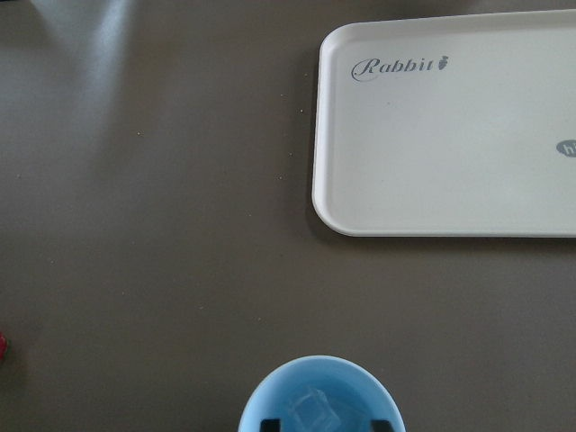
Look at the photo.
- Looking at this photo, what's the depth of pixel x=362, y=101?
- Pixel x=362, y=101 sits about 14.6 in away.
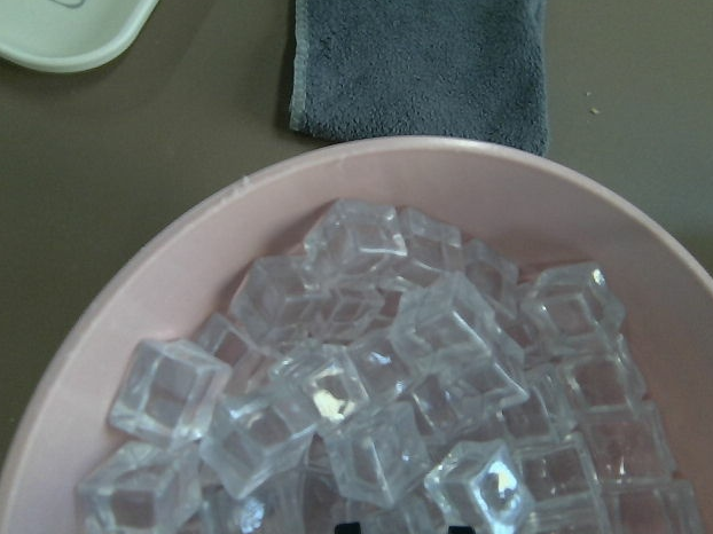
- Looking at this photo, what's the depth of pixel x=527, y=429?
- Pixel x=527, y=429 sits about 6.7 in away.
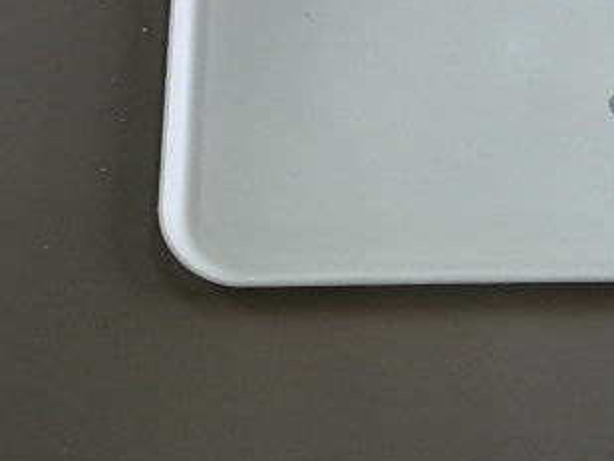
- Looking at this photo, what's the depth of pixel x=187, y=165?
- Pixel x=187, y=165 sits about 15.5 in away.
